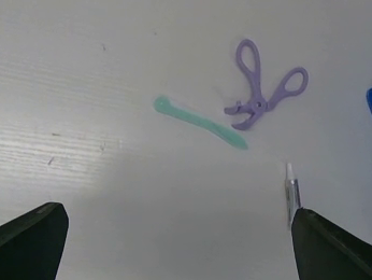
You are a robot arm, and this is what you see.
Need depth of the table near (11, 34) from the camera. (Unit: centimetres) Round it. Around 40 centimetres.
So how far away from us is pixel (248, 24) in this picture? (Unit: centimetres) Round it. Around 45 centimetres.
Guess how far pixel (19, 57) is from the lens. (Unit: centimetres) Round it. Around 40 centimetres.
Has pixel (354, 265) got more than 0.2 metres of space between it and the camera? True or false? False.
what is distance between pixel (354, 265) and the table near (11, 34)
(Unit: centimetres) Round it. Around 39 centimetres.
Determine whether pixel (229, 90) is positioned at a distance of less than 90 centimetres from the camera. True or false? True.
